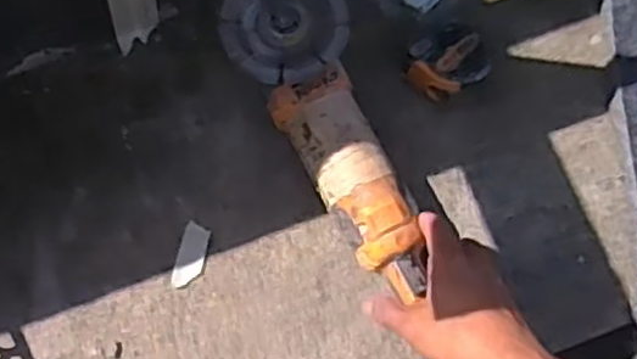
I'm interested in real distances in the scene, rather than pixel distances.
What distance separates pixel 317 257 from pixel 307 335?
2.82 inches

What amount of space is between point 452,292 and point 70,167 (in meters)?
0.371

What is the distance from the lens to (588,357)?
72.4cm

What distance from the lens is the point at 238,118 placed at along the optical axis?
29.54 inches

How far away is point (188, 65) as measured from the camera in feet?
2.501

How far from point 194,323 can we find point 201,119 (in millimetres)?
196

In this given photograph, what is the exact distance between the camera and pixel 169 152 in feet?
2.399

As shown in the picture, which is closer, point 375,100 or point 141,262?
point 141,262

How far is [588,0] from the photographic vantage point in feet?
2.735

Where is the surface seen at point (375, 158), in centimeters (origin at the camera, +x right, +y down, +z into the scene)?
(4.5, -1.6, 67.9)

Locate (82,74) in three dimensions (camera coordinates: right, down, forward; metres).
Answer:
(-0.230, -0.102, 0.744)

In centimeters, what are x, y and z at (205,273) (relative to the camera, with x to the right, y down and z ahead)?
(-10.4, 8.5, 69.7)

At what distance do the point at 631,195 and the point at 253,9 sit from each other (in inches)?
14.82

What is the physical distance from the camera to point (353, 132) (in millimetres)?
685

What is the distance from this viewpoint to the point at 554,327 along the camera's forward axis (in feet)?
2.377

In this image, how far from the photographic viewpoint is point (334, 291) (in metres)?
0.707

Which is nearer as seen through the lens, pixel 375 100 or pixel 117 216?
pixel 117 216

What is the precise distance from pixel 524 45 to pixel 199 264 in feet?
1.265

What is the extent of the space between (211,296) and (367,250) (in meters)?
0.145

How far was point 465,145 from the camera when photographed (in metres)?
0.768
